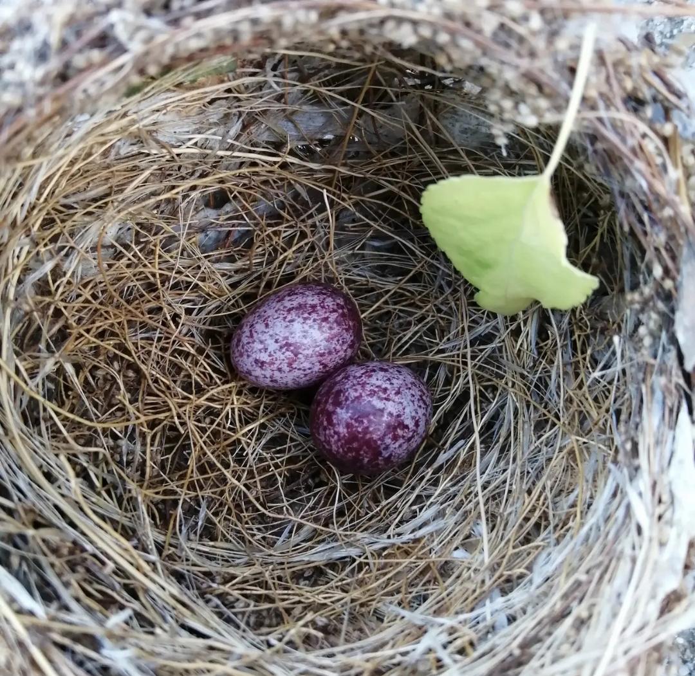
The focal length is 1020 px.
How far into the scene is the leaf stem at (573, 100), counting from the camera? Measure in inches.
That's 4.8 inches.
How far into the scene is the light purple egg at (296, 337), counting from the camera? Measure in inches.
That's 6.5 inches.
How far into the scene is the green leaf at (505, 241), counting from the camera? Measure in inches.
That's 5.4 inches.
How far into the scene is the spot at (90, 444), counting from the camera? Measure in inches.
That's 6.5 inches.
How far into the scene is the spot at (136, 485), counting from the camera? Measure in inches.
That's 6.4 inches.
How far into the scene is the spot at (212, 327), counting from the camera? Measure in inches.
That's 7.0 inches.
